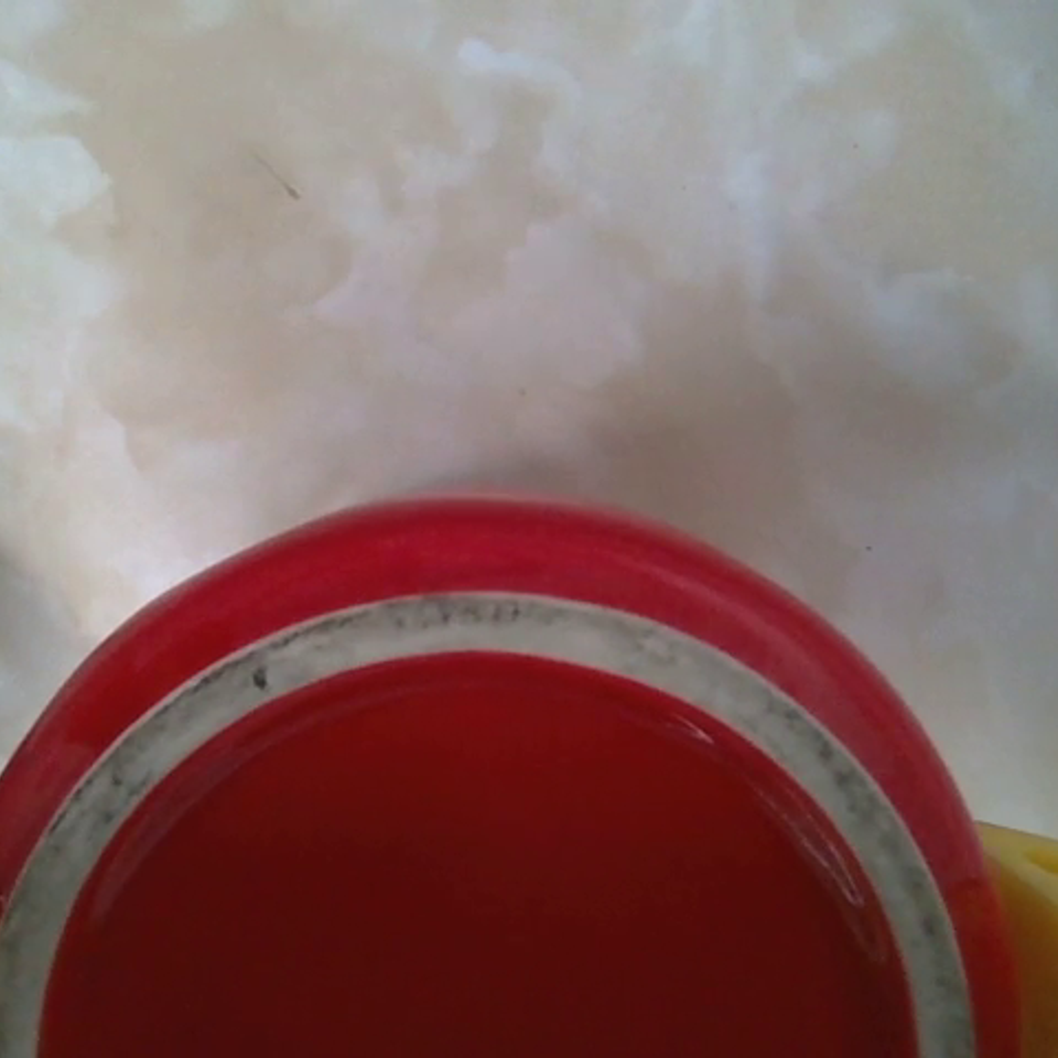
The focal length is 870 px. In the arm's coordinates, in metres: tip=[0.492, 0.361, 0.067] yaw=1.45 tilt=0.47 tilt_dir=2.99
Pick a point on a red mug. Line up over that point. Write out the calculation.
Red mug: pixel (452, 776)
Spot straight below the gripper: (495, 865)
Gap right in the picture ~ -0.004 m
Gap up in the picture ~ 0.015 m
Picture right, in the arm's axes = (cos(yaw), sin(yaw)) = (cos(1.45), sin(1.45)) = (0.121, 0.993)
Picture up, in the arm's axes = (-sin(yaw), cos(yaw)) = (-0.993, 0.121)
Move = gap right * picture right + gap up * picture up = -0.004 * (0.121, 0.993) + 0.015 * (-0.993, 0.121) = (-0.015, -0.002) m
Goal = tip + move = (0.492, 0.361) + (-0.015, -0.002) = (0.477, 0.359) m
Length of the move = sqrt((-0.015)**2 + (-0.002)**2) = 0.015 m
Lined up to begin with (within 0.02 m)? 0.015 < 0.02, so yes
